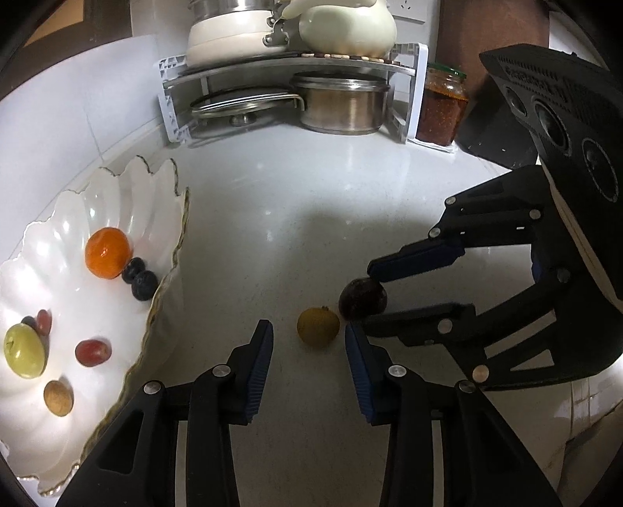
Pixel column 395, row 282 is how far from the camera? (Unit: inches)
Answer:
6.3 inches
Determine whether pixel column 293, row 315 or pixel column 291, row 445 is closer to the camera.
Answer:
pixel column 291, row 445
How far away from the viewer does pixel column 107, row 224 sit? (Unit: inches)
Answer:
6.9 inches
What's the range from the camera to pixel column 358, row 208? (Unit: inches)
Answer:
8.4 inches
